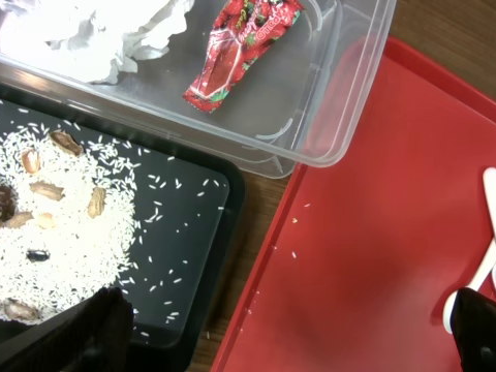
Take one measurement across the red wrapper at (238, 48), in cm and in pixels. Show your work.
Actual span ≈ 4.3 cm
Edge pixels: (214, 25), (253, 61)
Span in the image = √((253 − 214)² + (61 − 25)²) = 53 px
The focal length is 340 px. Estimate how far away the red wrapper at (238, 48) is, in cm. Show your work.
Depth = focal length × actual span ÷ span in the image = 340 × 4.3 ÷ 53 = 27.6 cm
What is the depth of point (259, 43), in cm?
29.0
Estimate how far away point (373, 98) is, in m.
0.339
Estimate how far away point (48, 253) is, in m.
0.265
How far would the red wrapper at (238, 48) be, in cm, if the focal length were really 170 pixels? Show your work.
Depth = focal length × actual span ÷ span in the image = 170 × 4.3 ÷ 53 = 13.8 cm
